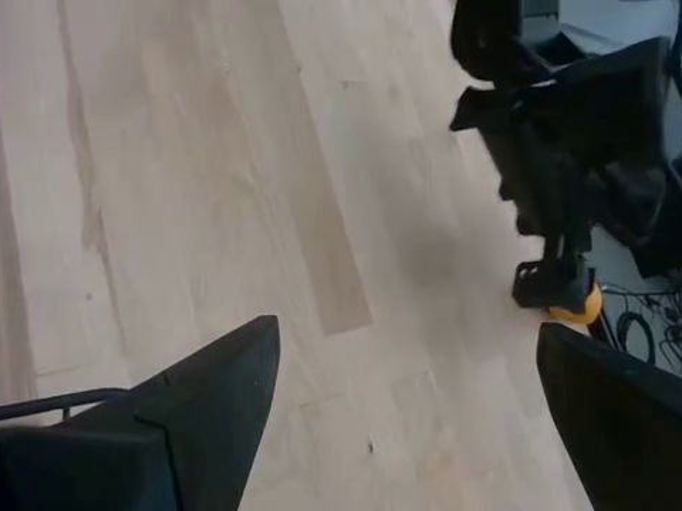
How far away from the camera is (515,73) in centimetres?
30.9

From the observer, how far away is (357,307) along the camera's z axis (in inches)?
15.41

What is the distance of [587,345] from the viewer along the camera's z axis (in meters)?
0.087

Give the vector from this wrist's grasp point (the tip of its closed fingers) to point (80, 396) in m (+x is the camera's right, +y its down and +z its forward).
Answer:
(-0.171, 0.064, 0.171)

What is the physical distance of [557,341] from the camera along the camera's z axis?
0.094 meters

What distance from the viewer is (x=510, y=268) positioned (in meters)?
0.506

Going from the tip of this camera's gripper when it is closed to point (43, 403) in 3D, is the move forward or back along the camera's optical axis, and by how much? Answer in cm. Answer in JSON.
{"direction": "forward", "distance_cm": 16.1}

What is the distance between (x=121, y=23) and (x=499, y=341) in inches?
17.31

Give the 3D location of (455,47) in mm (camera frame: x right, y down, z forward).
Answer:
(82, -149, 325)

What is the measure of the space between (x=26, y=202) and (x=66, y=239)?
32 millimetres

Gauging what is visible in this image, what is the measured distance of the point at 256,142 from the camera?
39.8 cm

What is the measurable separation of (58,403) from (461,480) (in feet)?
1.004

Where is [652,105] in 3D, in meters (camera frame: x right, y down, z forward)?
(0.187, -0.090, 0.263)

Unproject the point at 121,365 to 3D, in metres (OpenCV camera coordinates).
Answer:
(-0.136, 0.069, 0.295)

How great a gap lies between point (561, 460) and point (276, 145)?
0.414 meters

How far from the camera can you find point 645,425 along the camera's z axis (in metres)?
0.068

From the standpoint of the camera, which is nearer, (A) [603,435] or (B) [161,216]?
(A) [603,435]

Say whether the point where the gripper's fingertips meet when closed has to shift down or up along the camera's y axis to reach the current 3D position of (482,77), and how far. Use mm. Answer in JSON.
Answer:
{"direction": "up", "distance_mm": 146}

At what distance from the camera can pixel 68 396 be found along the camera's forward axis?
27.6 cm

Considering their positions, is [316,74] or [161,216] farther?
[316,74]

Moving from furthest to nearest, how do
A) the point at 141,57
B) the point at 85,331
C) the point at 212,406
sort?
the point at 141,57
the point at 85,331
the point at 212,406

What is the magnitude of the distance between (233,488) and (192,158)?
12.60 inches

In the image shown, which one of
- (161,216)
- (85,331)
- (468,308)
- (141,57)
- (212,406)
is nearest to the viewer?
(212,406)

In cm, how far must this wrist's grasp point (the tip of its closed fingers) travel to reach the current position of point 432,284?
34.1

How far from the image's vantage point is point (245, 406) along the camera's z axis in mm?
84

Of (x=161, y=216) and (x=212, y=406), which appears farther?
(x=161, y=216)

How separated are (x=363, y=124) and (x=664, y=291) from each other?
2.634 meters
